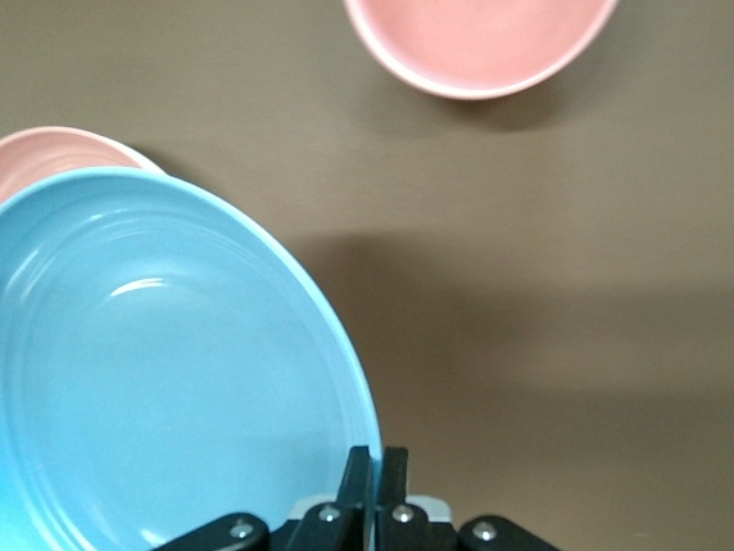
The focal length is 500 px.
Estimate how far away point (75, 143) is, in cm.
30.9
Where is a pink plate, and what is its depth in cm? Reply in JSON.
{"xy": [454, 41], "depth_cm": 27.8}
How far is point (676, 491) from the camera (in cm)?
30.5
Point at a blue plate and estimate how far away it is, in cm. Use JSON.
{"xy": [184, 388], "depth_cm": 18.8}
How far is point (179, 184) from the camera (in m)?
0.164
